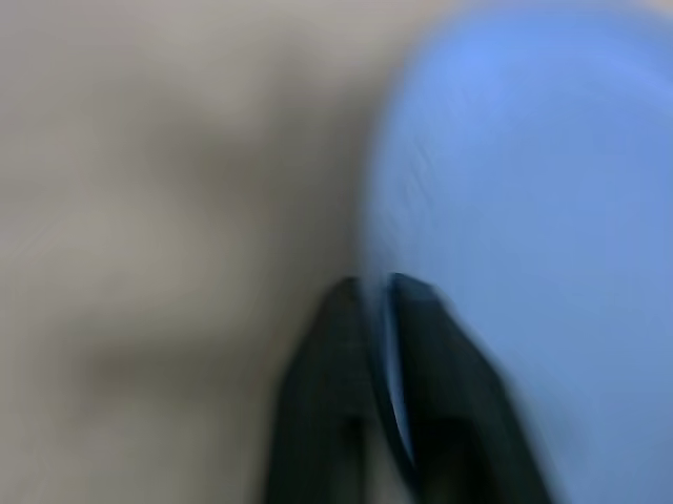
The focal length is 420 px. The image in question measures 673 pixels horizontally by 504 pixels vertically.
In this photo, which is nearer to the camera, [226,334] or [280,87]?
[226,334]

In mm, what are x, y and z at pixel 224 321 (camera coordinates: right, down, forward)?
(-27, 16, 100)

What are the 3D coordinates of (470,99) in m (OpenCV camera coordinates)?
(0.041, -0.048, 0.127)

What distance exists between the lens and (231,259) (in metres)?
0.106

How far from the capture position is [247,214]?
0.111 metres

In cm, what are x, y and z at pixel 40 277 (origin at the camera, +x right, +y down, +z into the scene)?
(-6.5, 0.5, 9.0)

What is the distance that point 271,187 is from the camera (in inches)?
4.53

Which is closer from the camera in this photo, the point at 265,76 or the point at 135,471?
the point at 135,471

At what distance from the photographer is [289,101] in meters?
0.126

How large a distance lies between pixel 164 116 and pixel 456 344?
0.096 m

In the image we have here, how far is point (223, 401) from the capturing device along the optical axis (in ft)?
0.303

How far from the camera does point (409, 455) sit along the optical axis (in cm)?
6.9

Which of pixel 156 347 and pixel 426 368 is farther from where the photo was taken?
pixel 156 347

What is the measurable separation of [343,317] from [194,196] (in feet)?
0.186

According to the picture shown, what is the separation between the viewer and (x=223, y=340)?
0.098 m

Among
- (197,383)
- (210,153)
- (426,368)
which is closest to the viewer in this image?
(426,368)

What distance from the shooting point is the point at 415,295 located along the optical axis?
82 millimetres

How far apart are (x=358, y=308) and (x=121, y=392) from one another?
0.054 metres

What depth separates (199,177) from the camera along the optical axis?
0.363ft

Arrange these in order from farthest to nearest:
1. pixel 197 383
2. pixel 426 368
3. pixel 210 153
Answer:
1. pixel 210 153
2. pixel 197 383
3. pixel 426 368

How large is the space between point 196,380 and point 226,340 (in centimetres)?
1.1

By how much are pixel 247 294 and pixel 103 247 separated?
0.035 metres
